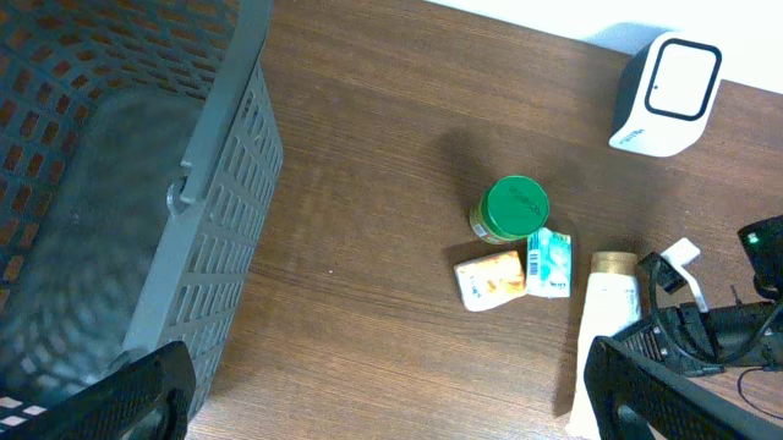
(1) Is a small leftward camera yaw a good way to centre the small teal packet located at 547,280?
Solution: no
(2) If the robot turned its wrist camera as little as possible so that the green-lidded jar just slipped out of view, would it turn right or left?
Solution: left
